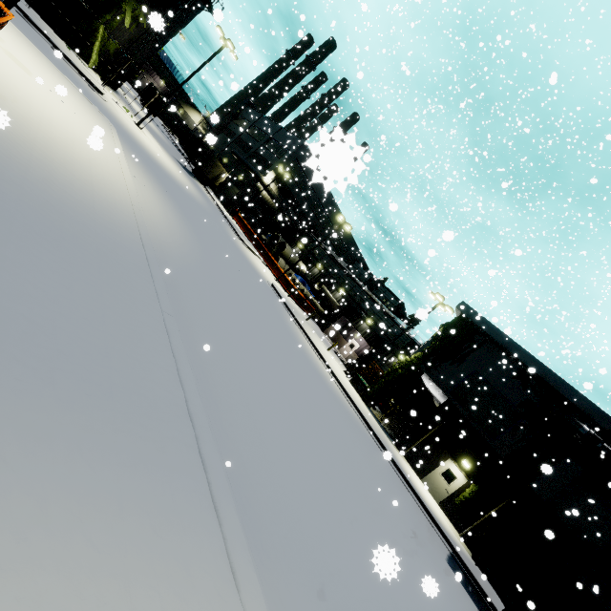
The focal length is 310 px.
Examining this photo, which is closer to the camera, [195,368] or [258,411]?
[195,368]

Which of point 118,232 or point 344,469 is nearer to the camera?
point 118,232

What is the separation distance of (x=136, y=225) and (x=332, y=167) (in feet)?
29.4

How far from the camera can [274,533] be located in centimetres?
473

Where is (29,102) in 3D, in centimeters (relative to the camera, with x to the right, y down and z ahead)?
(-715, -525, 790)

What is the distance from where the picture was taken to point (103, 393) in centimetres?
350

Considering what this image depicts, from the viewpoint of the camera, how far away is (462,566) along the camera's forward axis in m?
13.8

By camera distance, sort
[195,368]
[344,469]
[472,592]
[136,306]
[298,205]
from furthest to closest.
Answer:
[298,205], [472,592], [344,469], [195,368], [136,306]

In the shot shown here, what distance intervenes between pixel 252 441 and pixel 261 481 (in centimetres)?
85

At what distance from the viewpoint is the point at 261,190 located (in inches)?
1704

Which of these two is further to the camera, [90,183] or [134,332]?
[90,183]

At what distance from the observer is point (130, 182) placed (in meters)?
10.6

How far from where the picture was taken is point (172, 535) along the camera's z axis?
302 centimetres

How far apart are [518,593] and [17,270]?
17452mm

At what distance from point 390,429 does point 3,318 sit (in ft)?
92.2

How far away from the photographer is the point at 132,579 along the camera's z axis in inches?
97.3

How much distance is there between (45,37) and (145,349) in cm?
2421

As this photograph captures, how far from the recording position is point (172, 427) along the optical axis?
4051mm

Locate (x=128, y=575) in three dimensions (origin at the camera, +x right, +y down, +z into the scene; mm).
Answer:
(-1429, 2176, 2465)

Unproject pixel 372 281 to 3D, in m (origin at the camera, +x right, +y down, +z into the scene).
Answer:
(9.47, -3.42, 42.97)

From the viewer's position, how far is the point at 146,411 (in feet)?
12.6

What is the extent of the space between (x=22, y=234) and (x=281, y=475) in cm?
588

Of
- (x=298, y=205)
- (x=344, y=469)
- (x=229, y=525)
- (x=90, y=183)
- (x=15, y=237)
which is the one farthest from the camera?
(x=298, y=205)
